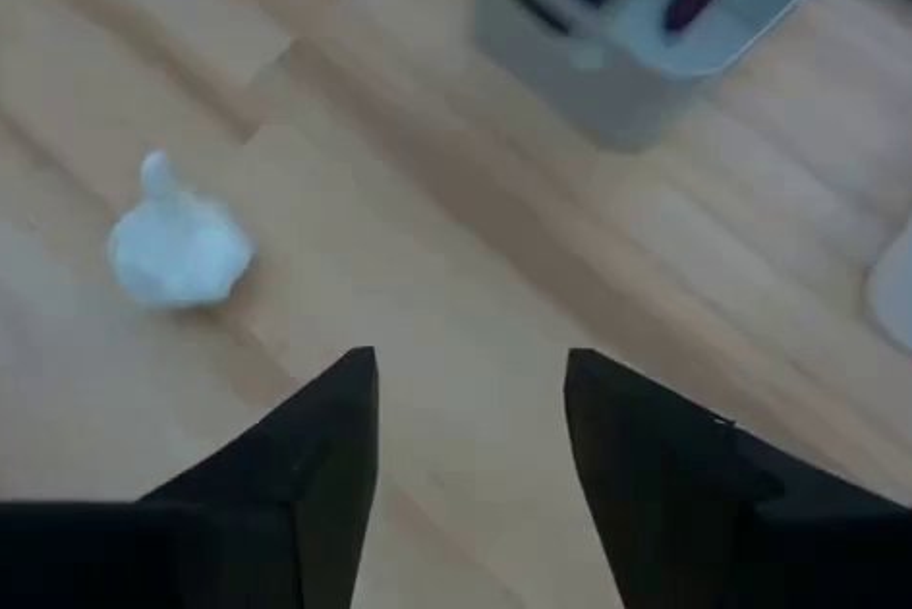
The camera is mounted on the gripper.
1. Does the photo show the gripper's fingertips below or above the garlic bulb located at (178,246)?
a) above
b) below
b
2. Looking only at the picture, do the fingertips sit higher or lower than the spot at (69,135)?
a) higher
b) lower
b
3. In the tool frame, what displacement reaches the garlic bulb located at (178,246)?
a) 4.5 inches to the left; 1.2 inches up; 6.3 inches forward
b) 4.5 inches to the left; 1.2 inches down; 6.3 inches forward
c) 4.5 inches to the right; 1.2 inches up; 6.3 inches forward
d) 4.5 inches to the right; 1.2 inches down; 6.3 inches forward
b
